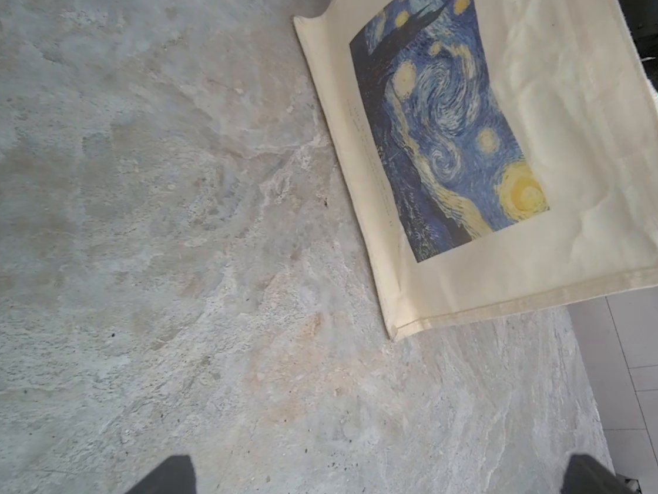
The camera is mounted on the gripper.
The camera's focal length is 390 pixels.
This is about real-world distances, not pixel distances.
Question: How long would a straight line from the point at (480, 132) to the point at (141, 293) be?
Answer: 26.6 cm

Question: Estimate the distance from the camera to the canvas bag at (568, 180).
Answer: 24.7 cm

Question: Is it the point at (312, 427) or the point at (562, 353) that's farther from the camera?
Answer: the point at (562, 353)

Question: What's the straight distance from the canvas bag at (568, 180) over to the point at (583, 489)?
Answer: 22.0 cm

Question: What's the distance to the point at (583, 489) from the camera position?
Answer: 7.8 cm

